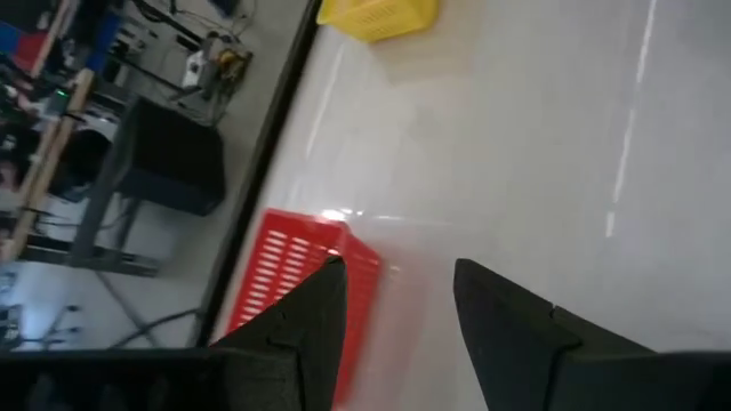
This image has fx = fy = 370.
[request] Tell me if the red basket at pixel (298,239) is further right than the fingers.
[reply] no
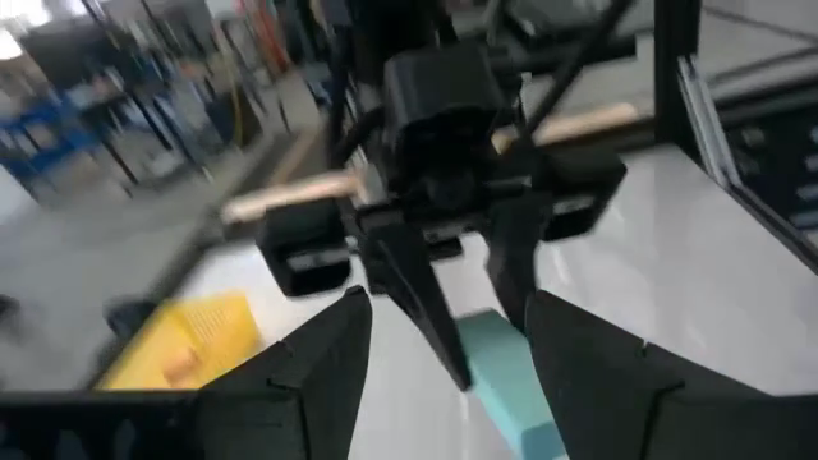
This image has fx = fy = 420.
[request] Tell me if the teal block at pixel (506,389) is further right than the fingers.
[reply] yes
